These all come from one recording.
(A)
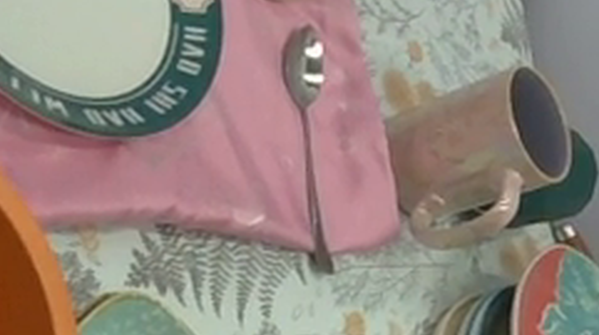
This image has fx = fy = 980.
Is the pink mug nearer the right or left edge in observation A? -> right
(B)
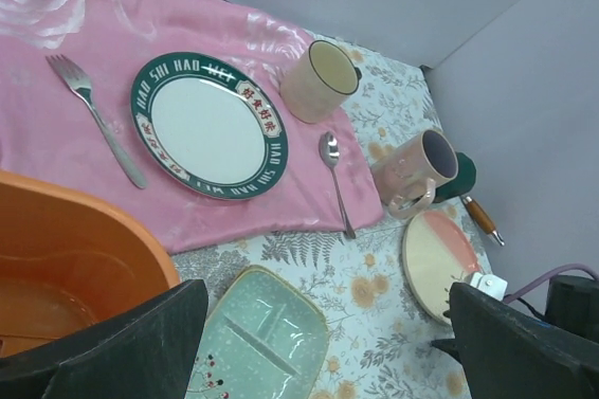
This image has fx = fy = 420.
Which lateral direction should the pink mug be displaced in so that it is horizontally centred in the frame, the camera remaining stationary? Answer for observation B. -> left
